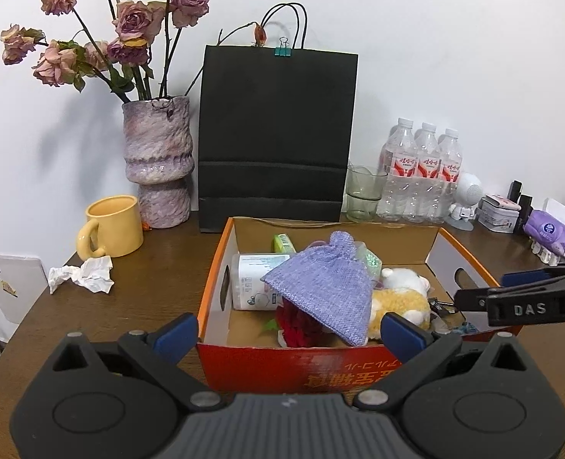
### Estimate, in the real 3D scene, the distance from pixel (156, 273) to pixel (169, 244).
About 8.7 centimeters.

### Estimate, in the real 3D scene, the distance from pixel (233, 248) to pixel (489, 142).
About 69.0 centimeters.

### Estimate, in the real 3D scene, the distance from pixel (308, 210) to pixel (396, 232).
About 16.4 centimeters.

### What is the distance between the camera and pixel (396, 232)?
About 41.3 centimeters.

